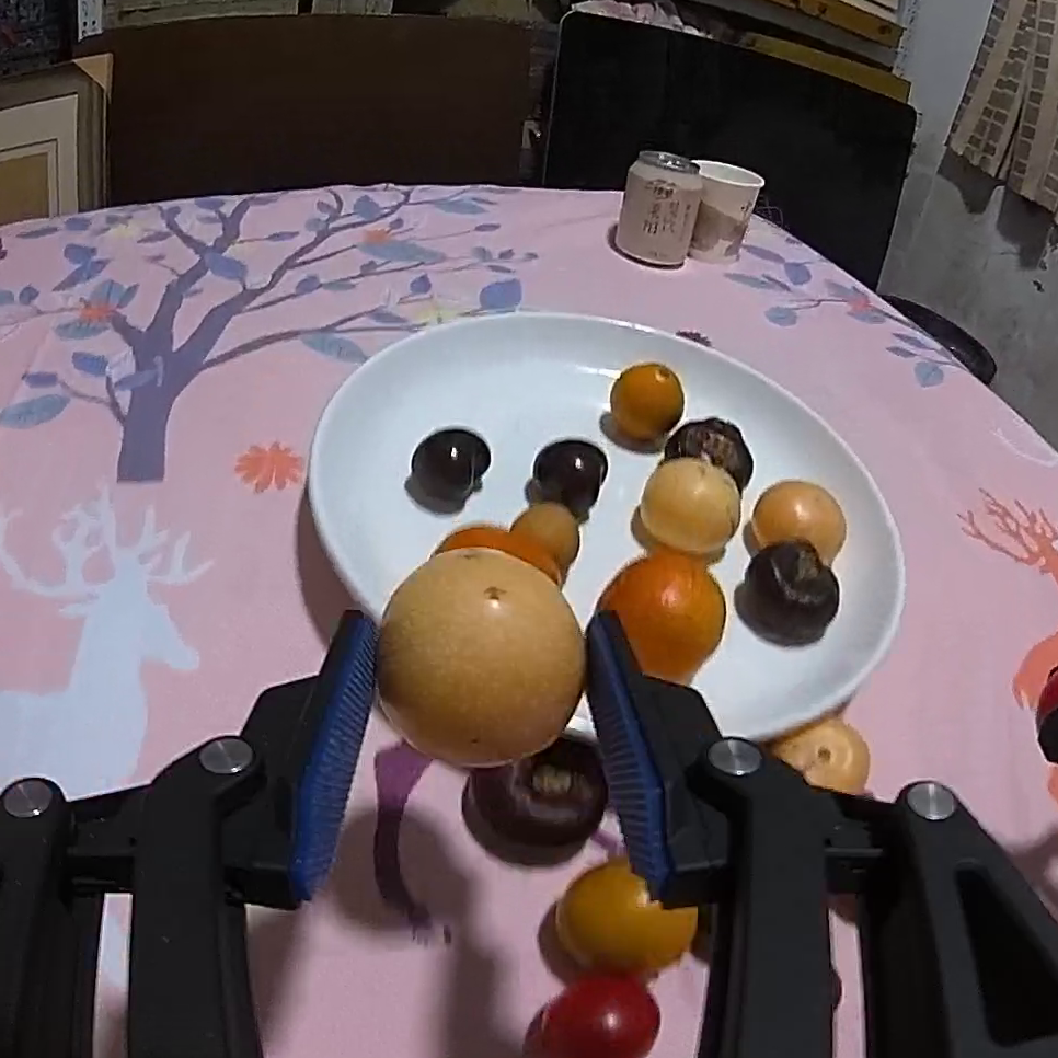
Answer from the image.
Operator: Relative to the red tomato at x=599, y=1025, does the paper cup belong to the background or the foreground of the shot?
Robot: The background
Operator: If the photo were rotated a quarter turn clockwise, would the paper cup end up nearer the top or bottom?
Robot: Bottom
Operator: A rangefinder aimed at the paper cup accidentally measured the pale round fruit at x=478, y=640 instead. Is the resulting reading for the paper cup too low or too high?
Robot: Too low
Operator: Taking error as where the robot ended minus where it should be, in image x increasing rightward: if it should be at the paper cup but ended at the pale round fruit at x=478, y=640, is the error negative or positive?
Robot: Negative
